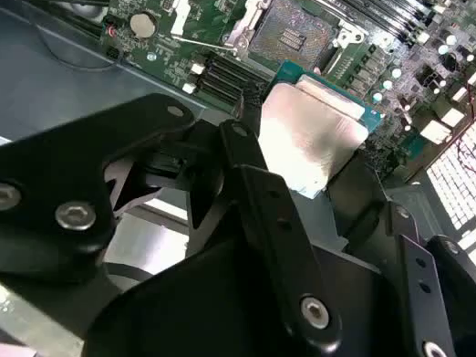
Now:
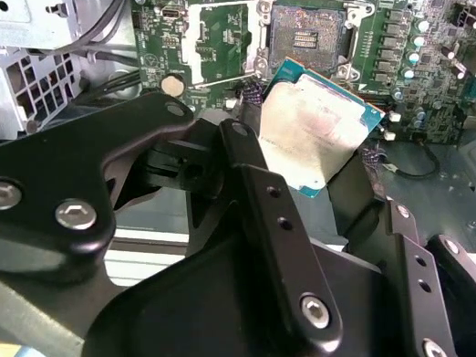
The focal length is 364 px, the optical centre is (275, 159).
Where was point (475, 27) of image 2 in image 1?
[435, 93]
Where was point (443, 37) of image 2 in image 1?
[407, 90]
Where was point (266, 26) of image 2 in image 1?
[262, 9]
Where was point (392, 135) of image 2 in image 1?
hidden
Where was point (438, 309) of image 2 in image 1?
on the gripper
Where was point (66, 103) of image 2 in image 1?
out of view
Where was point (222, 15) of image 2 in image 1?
out of view
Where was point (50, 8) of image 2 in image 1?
out of view
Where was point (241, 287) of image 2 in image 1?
on the gripper
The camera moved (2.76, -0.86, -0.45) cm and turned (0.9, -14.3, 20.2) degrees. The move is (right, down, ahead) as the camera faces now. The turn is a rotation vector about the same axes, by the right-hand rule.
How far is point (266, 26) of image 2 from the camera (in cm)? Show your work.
Match in image 1: (262, 9)
Lens distortion: small
Without the rotation = (262, 9) rotated by (-0.9, 14.3, -20.2) degrees = (301, 13)
Parallax in x = 301 - 266 = 35 px
Pixels from centre = 301 - 275 = 26 px
Depth = (focal length * move right - pixels from centre * move ahead) / parallax = (364 * 2.76 - 26 * (-0.45)) / 35 = (1004.64 - (-11.7)) / 35 = 1016.34 / 35 = 29.0 cm
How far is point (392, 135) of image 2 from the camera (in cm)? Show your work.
Match in image 1: hidden, so can't triangulate
Depth by eye ≈ 33.1 cm
